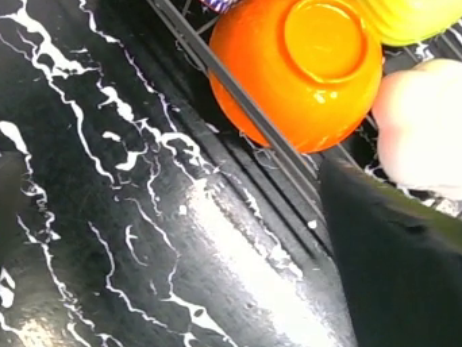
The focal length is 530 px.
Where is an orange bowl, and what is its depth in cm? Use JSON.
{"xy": [295, 43], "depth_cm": 30.6}
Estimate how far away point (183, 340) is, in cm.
33.2
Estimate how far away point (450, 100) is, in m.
0.329
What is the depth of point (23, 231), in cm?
33.2
